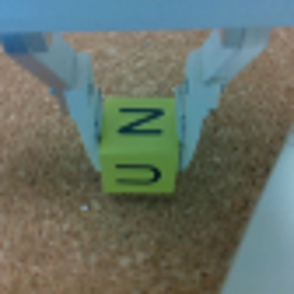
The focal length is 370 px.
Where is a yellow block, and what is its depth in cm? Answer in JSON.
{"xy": [138, 145], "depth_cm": 17.4}
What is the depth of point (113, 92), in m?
0.24
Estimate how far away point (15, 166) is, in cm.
21.4
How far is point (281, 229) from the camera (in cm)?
19.3
